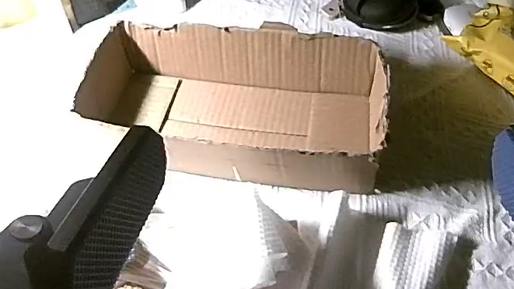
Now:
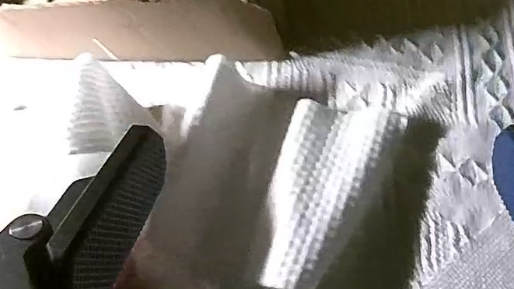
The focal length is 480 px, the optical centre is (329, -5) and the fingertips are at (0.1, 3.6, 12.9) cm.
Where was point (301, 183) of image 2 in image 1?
[397, 274]
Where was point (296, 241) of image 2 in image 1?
out of view
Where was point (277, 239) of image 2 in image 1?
out of view
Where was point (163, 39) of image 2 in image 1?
[294, 175]
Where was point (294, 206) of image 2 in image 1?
[395, 287]
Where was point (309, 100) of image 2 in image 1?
[395, 223]
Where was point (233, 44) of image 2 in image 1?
[345, 183]
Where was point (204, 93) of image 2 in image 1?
[334, 216]
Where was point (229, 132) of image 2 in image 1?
[344, 241]
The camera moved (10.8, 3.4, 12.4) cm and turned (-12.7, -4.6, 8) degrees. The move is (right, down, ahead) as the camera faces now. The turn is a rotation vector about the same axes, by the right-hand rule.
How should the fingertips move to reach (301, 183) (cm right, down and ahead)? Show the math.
In image 1: (397, 274)
Lens distortion: too large to triangulate
Estimated depth ≈ 20.1 cm
Right of the camera ≈ -1.3 cm
Down from the camera ≈ 8.3 cm
From the fingertips = (right, down, depth) - fingertips = (-1.3, 8.3, 20.1) - (0.1, 3.6, 12.9) = (-1.4, 4.7, 7.2) cm
Would closing now pinch that exact spot? no
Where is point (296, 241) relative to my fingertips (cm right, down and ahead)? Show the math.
In image 1: out of view, so can't triangulate
Estimated depth ≈ 17.8 cm
Right of the camera ≈ -1.3 cm
Down from the camera ≈ 10.0 cm
From the fingertips = (right, down, depth) - fingertips = (-1.3, 10.0, 17.8) - (0.1, 3.6, 12.9) = (-1.4, 6.4, 4.9) cm
Would closing now pinch that exact spot? no
